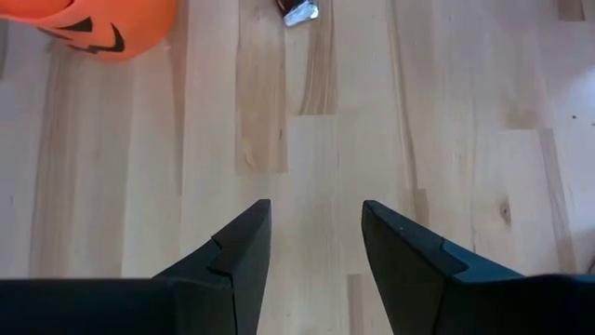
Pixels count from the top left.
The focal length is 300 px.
From the lens, pixel <289, 241> is about 238 mm away.
Between pixel <228, 292> and pixel <28, 127>, the greater distance from the camera belongs to pixel <28, 127>.
Measured in 3D, the distance from pixel <489, 49> to pixel <345, 229> is 200 mm.
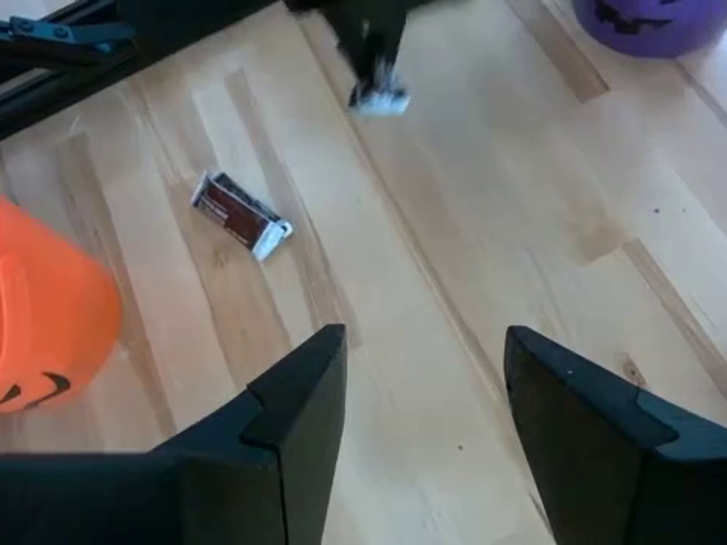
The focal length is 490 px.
From the lens, pixel <394, 359> is about 298 mm away.
Between pixel <541, 462> and pixel <370, 335>, the greater distance from the camera belongs to pixel <370, 335>.
Measured in 3D, the distance from pixel <508, 211> to pixel <541, 462> is 243 mm.
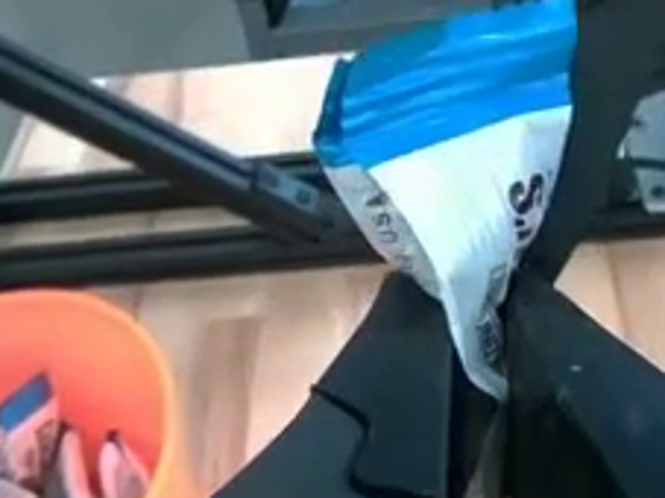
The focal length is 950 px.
From the lens, pixel <637, 399> is about 74 mm away.
Between pixel <555, 458> and pixel <21, 106>, the greater distance from the camera belongs to pixel <21, 106>.
Measured in 3D, the distance from pixel <68, 215> to pixel <45, 36> is 1861 mm.
